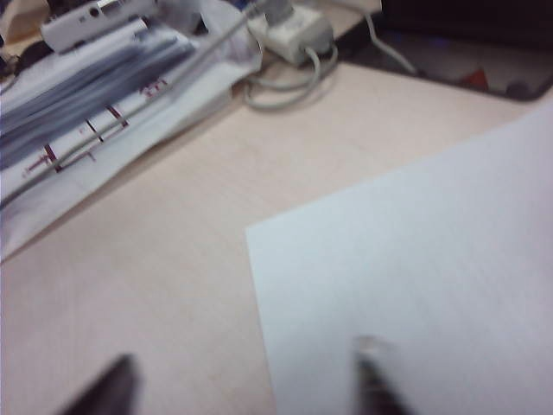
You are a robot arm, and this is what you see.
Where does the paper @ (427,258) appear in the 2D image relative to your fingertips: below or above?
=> In the 2D image, the paper @ (427,258) is above the fingertips.
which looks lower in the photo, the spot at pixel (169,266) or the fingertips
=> The fingertips are lower in the photo.
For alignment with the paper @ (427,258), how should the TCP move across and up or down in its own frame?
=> In the gripper's frame, pointing the fingers straight at the paper @ (427,258) calls for a shift of 9.7 centimetres right and 7.4 centimetres down.
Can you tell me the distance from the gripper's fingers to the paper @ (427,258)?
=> Straight-line range from the fingertips to the paper @ (427,258): 18.0 centimetres.
